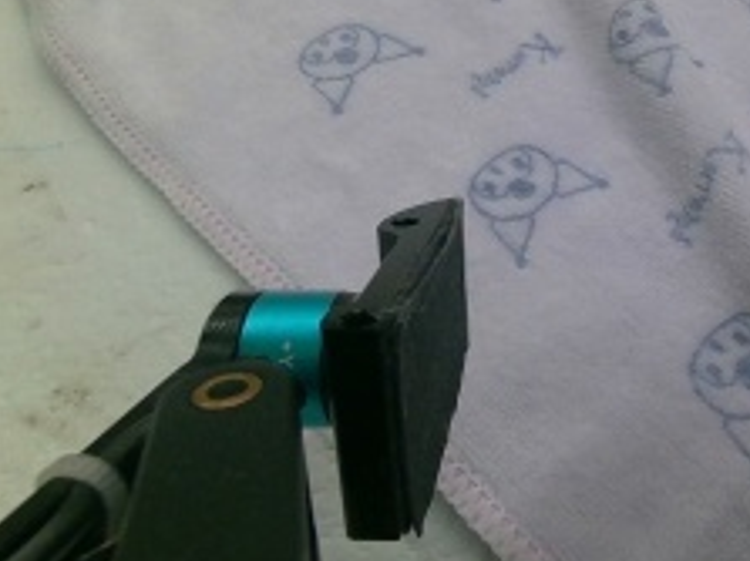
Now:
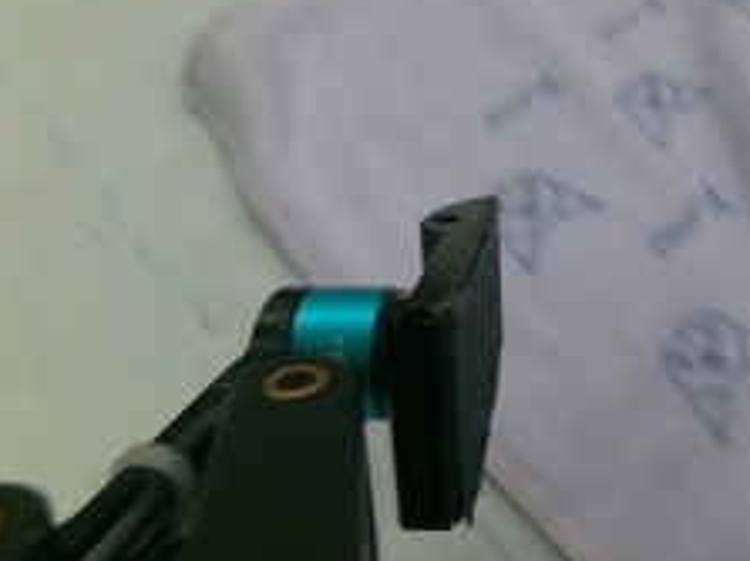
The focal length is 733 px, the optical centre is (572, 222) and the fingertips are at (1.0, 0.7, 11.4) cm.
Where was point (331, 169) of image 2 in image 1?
[140, 23]
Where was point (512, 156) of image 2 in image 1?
[337, 9]
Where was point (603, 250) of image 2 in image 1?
[419, 90]
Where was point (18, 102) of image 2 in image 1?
out of view
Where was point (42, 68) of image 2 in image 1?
out of view
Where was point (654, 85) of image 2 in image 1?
out of view
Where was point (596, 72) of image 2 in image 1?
out of view
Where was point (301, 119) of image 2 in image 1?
out of view
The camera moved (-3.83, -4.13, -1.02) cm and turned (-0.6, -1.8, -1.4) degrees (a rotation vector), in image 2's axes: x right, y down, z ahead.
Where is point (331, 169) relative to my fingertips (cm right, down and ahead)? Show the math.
Same point in image 1: (140, 23)
Lens distortion: small
With the camera's turn undone = (140, 23) rotated by (0.6, 1.8, 1.4) degrees = (174, 8)
Shift in y = 8 - 169 = -161 px
Pixels from centre = 8 - 222 = -214 px
Depth = (focal length * move down - pixels from centre * move ahead) / shift = (733 * (-4.13) - (-214) * (-1.02)) / (-161) = (-3027.29 - 218.28) / (-161) = -3245.57 / (-161) = 20.2 cm
Right of the camera = (x - centre x) * depth / focal length = (331 - 572) * 20.2 / 733 = -6.6 cm
Down from the camera = (y - centre y) * depth / focal length = (169 - 222) * 20.2 / 733 = -1.5 cm
Offset = (right, down, depth) - fingertips = (-6.6, -1.5, 20.2) - (1.0, 0.7, 11.4) = (-7.6, -2.2, 8.8) cm
If I closed now, would that point be between the fingertips? no
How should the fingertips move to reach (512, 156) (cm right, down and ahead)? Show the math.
Same point in image 1: (337, 9)
Lens distortion: small
With the camera's turn undone = (337, 9) rotated by (0.6, 1.8, 1.4) degrees = (367, -3)
Shift in y = -3 - 156 = -159 px
Pixels from centre = -3 - 222 = -225 px
Depth = (focal length * move down - pixels from centre * move ahead) / shift = (733 * (-4.13) - (-225) * (-1.02)) / (-159) = (-3027.29 - 229.5) / (-159) = -3256.79 / (-159) = 20.5 cm
Right of the camera = (x - centre x) * depth / focal length = (512 - 572) * 20.5 / 733 = -1.7 cm
Down from the camera = (y - centre y) * depth / focal length = (156 - 222) * 20.5 / 733 = -1.8 cm
Offset = (right, down, depth) - fingertips = (-1.7, -1.8, 20.5) - (1.0, 0.7, 11.4) = (-2.7, -2.5, 9.1) cm
If I closed now, would that point be between the fingertips? no
